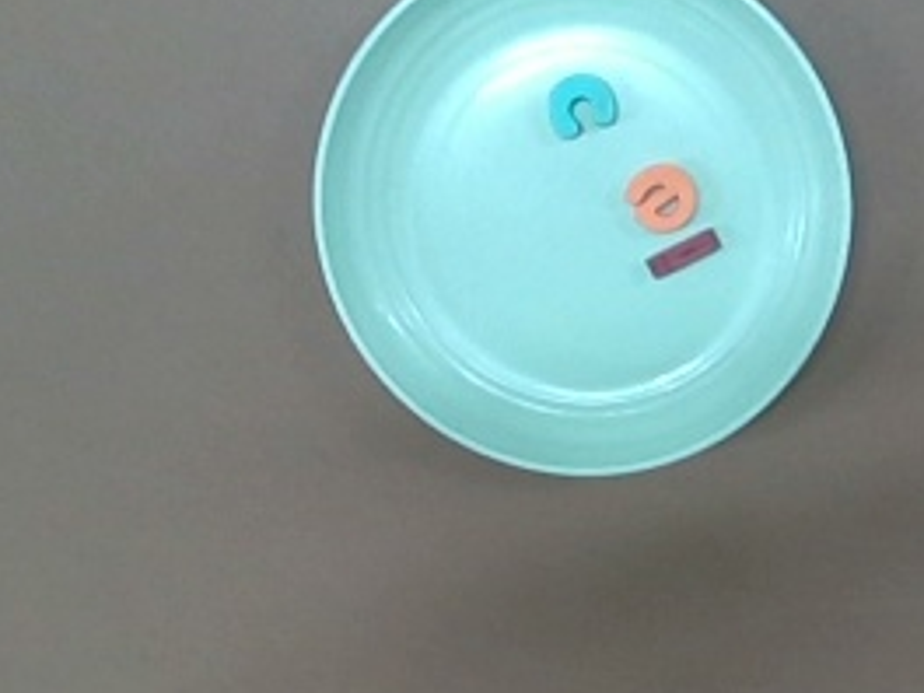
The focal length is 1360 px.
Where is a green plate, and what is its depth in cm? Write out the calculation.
Pixel: (579, 323)
Edge pixels: (316, 204), (848, 204)
Apparent size = 848 - 316 = 532 px
Real size ≈ 19.6 cm
Distance = focal length · real size / apparent size = 1360 · 19.6 / 532 = 50.1 cm
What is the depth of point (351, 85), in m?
0.487
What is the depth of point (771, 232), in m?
0.511
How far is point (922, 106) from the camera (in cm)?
50.6
